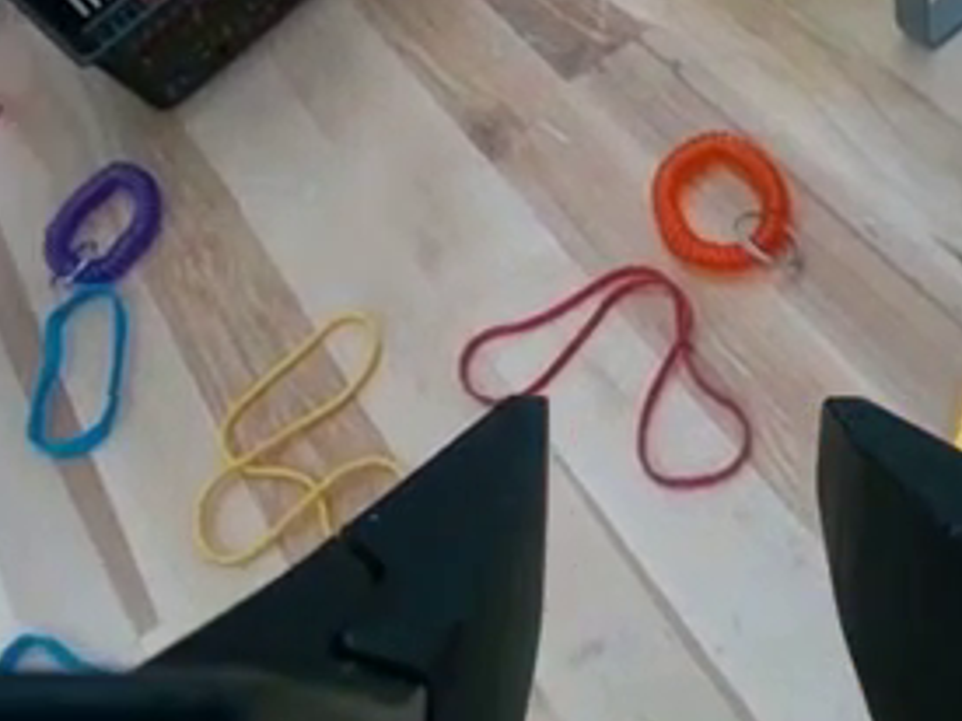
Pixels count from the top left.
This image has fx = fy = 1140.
To move the orange coil away from the middle of the image, do I slide it left or right?
Answer:
right
After spinning the image half a turn, is the orange coil on the right-hand side?
Answer:
no
